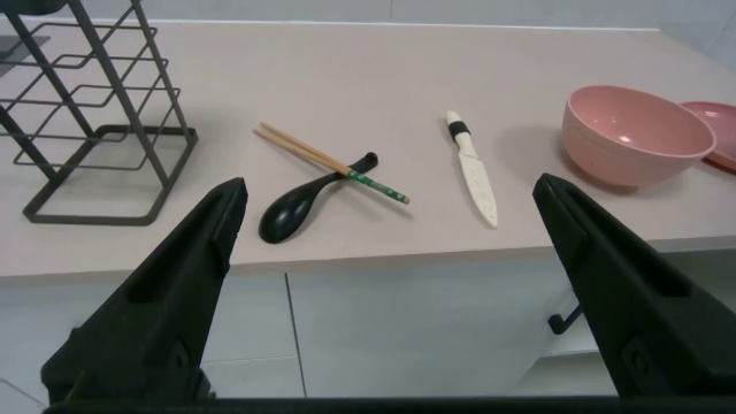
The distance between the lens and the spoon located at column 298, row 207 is 352 millimeters.
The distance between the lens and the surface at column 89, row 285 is 340 millimeters.
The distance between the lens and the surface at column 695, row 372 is 65 millimeters.
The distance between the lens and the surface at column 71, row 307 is 368 millimeters.
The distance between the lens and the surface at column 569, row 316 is 495 millimeters.
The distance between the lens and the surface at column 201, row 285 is 92 millimeters.
